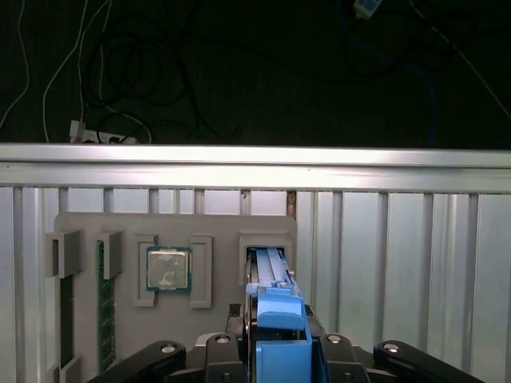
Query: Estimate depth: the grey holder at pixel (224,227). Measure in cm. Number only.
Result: 26.7
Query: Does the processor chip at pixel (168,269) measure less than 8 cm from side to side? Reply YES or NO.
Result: YES
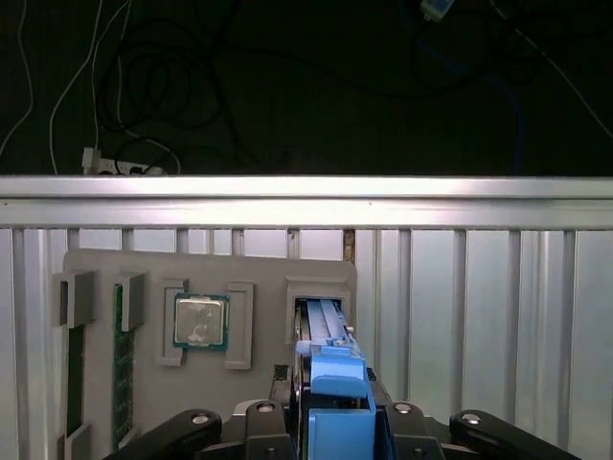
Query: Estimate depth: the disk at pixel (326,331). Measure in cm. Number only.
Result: 17.1
